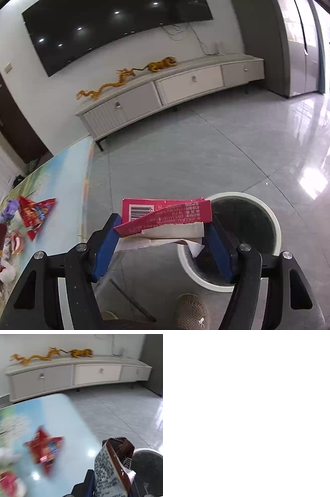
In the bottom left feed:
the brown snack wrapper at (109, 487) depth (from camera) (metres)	0.08
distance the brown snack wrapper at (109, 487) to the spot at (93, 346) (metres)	1.66
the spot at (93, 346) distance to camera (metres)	1.47
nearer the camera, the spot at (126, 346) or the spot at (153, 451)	spot at (153, 451)
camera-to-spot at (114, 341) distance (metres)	1.52
